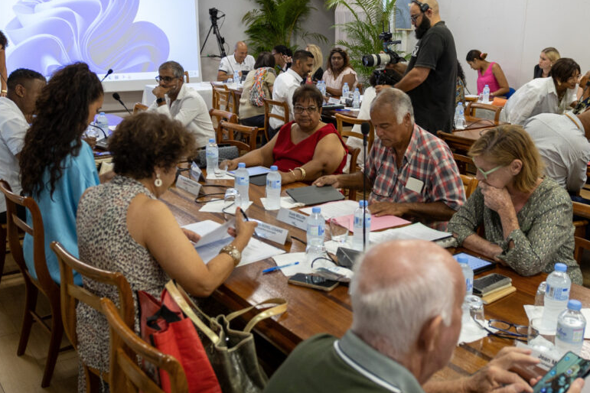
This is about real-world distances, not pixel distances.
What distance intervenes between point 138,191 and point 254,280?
1.54ft

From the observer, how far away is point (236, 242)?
1981mm

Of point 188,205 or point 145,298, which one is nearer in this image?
point 145,298

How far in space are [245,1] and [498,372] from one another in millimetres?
10022

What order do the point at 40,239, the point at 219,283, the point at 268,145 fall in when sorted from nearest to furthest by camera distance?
1. the point at 219,283
2. the point at 40,239
3. the point at 268,145

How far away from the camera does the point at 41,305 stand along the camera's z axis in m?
3.37

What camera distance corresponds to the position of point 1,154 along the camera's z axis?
3.17 m

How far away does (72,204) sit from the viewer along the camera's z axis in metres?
2.54

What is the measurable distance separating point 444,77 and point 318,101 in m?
1.43

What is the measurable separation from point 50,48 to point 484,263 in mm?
7812

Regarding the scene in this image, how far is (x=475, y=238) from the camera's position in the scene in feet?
6.92

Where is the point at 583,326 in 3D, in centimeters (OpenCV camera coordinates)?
(72, 32, 141)

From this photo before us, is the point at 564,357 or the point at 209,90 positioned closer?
the point at 564,357

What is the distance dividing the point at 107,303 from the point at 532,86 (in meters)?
4.21

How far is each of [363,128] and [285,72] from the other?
165 inches

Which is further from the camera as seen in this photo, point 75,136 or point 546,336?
point 75,136

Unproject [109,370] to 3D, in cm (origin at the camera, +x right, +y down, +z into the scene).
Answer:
(-56, 53, 179)

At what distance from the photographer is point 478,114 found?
655cm

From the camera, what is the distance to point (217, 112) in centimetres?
474

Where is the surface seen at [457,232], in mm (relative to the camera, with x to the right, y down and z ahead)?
(620, 139, 2189)

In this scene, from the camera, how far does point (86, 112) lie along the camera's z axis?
8.44 feet

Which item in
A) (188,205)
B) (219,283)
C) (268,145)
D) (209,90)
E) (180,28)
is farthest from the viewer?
(180,28)

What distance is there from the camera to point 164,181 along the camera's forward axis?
1.93 metres
